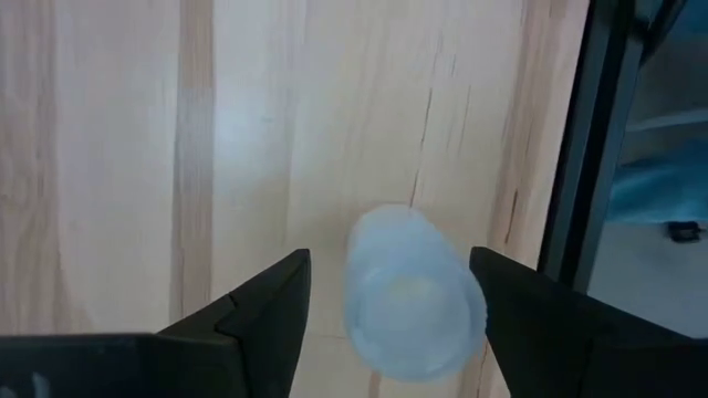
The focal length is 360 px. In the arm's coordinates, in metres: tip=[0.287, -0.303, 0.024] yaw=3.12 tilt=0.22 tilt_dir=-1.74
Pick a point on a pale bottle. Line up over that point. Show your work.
Pale bottle: pixel (410, 293)
Spot straight below the gripper: (390, 265)
Error right in the picture ≈ 0.001 m
Error up in the picture ≈ 0.003 m
Picture right, in the arm's axes = (cos(yaw), sin(yaw)) = (cos(3.12), sin(3.12)) = (-1.000, 0.022)
Picture up, in the arm's axes = (-sin(yaw), cos(yaw)) = (-0.022, -1.000)
Move = error right × picture right + error up × picture up = 0.001 × (-1.000, 0.022) + 0.003 × (-0.022, -1.000) = (-0.001, -0.003) m
New position = tip + move = (0.287, -0.303) + (-0.001, -0.003) = (0.286, -0.306) m
Distance to move = √((-0.001)² + (-0.003)²) = 0.003 m
Already lined up (within 0.02 m)? 0.003 < 0.02, so yes
